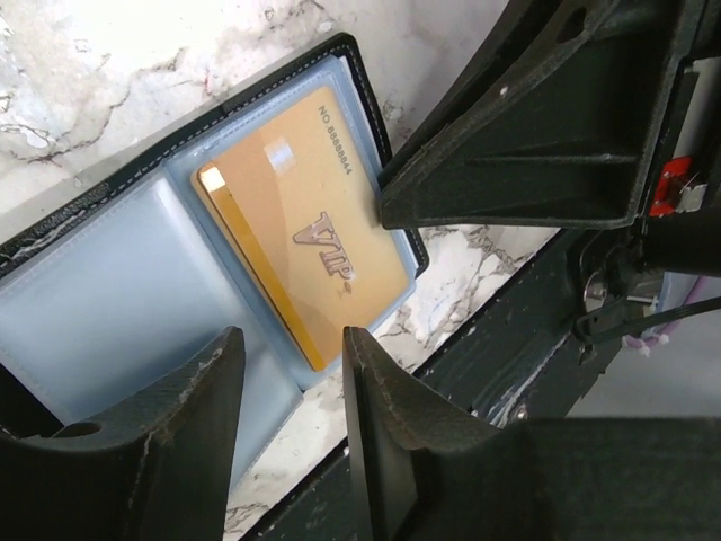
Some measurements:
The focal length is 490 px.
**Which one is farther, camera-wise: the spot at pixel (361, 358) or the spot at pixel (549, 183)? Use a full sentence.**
For the spot at pixel (361, 358) versus the spot at pixel (549, 183), the deeper object is the spot at pixel (549, 183).

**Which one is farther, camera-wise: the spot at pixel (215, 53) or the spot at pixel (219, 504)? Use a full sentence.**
For the spot at pixel (215, 53) versus the spot at pixel (219, 504), the deeper object is the spot at pixel (215, 53).

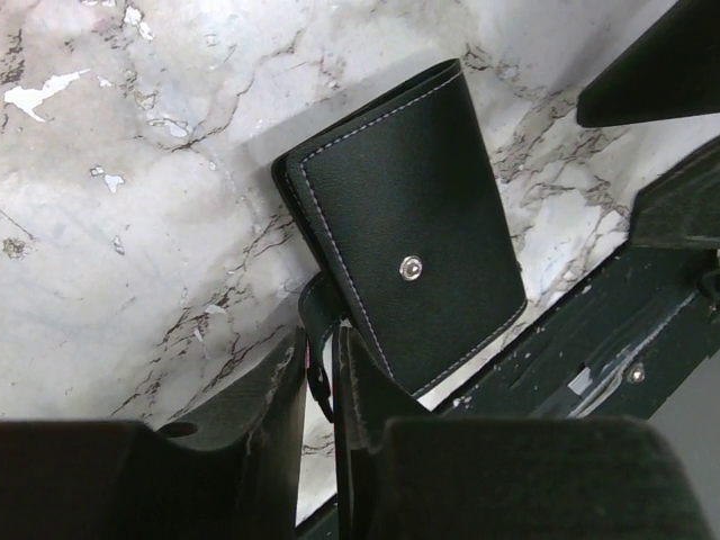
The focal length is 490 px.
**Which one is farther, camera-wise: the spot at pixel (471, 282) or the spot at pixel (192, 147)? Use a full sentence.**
For the spot at pixel (471, 282) versus the spot at pixel (192, 147), the deeper object is the spot at pixel (471, 282).

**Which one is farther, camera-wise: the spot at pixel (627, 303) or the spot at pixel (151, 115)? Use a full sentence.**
For the spot at pixel (627, 303) versus the spot at pixel (151, 115), the deeper object is the spot at pixel (627, 303).

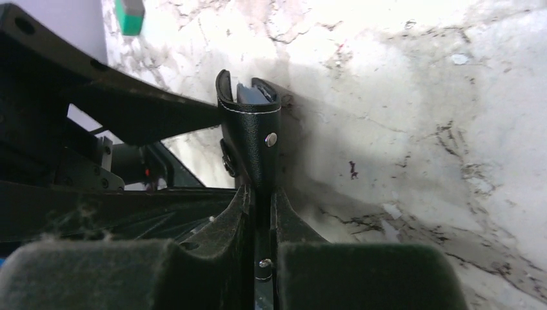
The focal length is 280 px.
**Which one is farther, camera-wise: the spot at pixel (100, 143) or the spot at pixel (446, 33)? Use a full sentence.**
For the spot at pixel (100, 143) versus the spot at pixel (446, 33), the deeper object is the spot at pixel (100, 143).

